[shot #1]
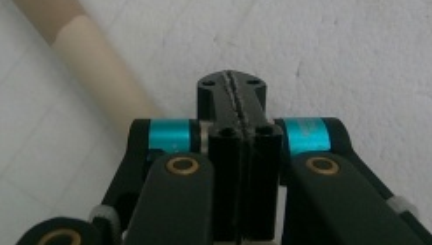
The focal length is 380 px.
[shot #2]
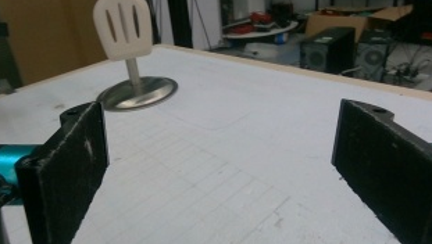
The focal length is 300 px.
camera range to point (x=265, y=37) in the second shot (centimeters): 312.1
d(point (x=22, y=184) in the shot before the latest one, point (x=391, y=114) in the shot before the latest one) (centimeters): 11.2
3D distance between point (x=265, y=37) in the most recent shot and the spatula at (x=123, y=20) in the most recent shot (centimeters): 282.6
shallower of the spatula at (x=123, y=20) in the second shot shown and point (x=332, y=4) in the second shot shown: spatula at (x=123, y=20) in the second shot shown
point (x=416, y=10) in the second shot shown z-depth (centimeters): 234.3
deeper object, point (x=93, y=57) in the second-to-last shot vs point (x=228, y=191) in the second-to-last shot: point (x=93, y=57) in the second-to-last shot
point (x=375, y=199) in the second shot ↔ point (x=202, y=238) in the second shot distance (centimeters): 18.5
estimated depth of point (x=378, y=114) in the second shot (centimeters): 8.8
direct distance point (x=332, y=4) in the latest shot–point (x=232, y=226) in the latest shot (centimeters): 360.0
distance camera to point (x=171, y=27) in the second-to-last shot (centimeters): 12.7
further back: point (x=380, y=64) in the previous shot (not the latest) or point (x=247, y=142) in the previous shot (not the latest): point (x=380, y=64) in the previous shot (not the latest)
